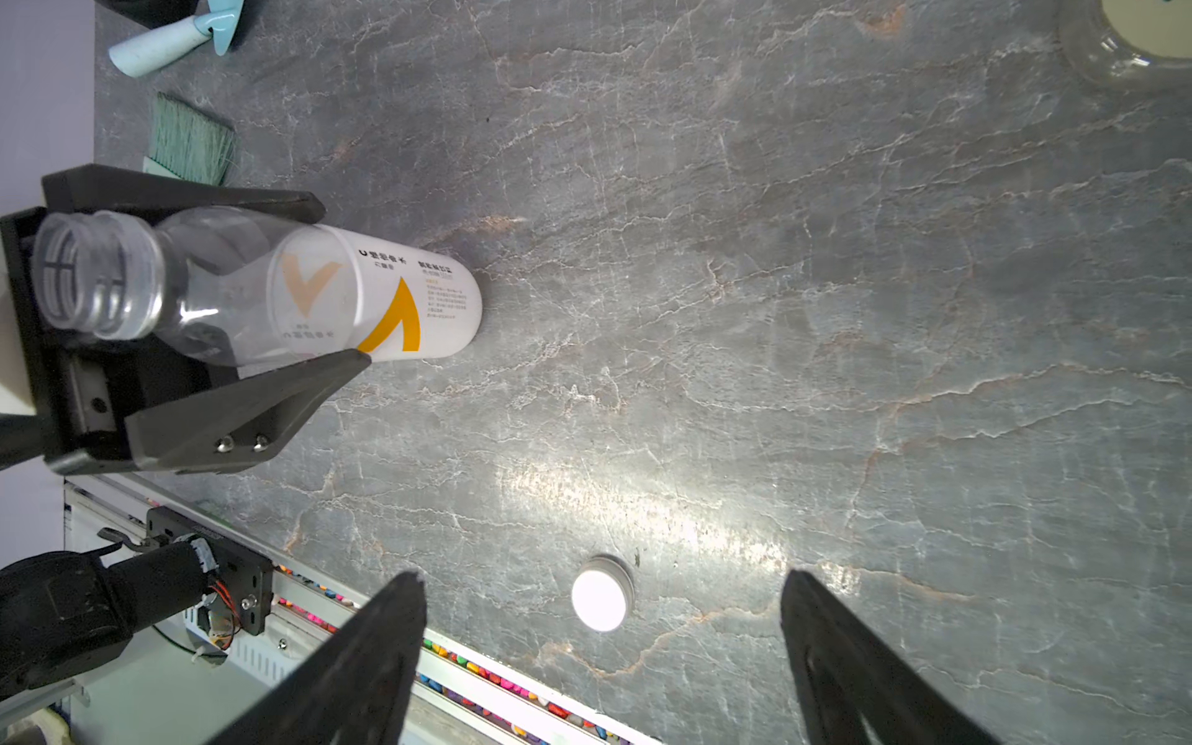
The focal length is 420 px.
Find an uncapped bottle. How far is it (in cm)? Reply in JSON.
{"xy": [219, 284], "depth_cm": 14.7}
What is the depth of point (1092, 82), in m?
0.182
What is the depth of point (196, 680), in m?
0.453
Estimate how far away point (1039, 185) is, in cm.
19.0
